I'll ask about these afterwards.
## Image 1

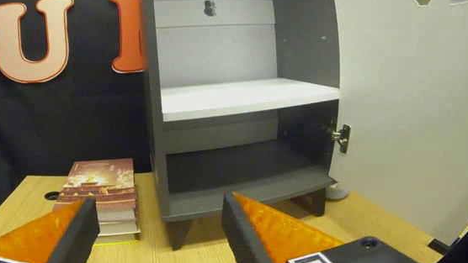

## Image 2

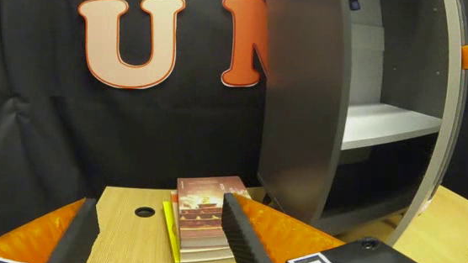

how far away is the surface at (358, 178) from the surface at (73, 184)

The surface at (73, 184) and the surface at (358, 178) sit about 964 mm from each other.

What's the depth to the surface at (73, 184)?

The distance from the camera to the surface at (73, 184) comes out to 877 mm.

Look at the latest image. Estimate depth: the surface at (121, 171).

The estimated depth of the surface at (121, 171) from the camera is 877 mm.

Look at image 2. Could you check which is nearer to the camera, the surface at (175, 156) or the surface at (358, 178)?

Of the surface at (358, 178) and the surface at (175, 156), the one nearer the lens is the surface at (358, 178).

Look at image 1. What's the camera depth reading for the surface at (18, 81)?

The surface at (18, 81) is at a depth of 673 mm.

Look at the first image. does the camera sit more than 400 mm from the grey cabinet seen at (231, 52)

Yes

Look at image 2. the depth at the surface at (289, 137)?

From where the picture was taken, the surface at (289, 137) is about 581 mm away.

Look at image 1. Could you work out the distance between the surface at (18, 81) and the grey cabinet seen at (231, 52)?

The Euclidean distance from the surface at (18, 81) to the grey cabinet seen at (231, 52) measures 721 mm.

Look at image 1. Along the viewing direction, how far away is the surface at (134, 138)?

The surface at (134, 138) sits 879 mm from the camera.

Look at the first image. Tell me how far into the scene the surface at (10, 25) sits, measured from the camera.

The surface at (10, 25) has a depth from the camera of 599 mm.

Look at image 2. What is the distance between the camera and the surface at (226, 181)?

The estimated depth of the surface at (226, 181) from the camera is 738 mm.

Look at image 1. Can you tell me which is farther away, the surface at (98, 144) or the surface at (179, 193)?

Between the surface at (98, 144) and the surface at (179, 193), the more distant from the lens is the surface at (98, 144).

